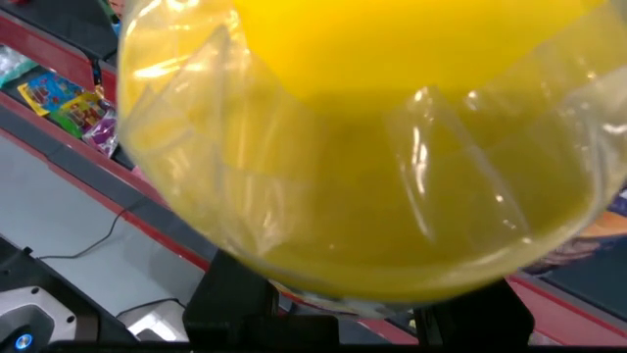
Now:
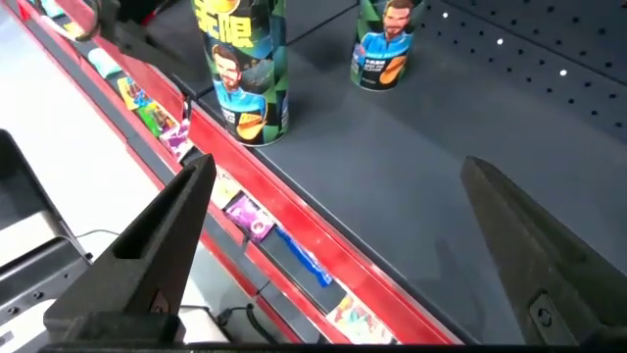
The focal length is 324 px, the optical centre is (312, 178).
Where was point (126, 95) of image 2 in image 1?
[33, 102]
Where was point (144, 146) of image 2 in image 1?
[70, 157]
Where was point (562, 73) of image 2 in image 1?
out of view
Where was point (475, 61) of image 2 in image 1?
out of view
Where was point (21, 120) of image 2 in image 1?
out of view
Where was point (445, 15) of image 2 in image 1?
out of view
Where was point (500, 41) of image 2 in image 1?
out of view
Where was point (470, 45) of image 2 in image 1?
out of view
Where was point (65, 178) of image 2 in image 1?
out of view
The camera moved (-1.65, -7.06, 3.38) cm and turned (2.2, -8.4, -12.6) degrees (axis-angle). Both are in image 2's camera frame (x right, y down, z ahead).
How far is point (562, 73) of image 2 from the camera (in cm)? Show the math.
Match in image 1: out of view, so can't triangulate
Depth by eye ≈ 35.2 cm
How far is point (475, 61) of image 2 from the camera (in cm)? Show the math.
Match in image 1: out of view, so can't triangulate
Depth by eye ≈ 40.6 cm
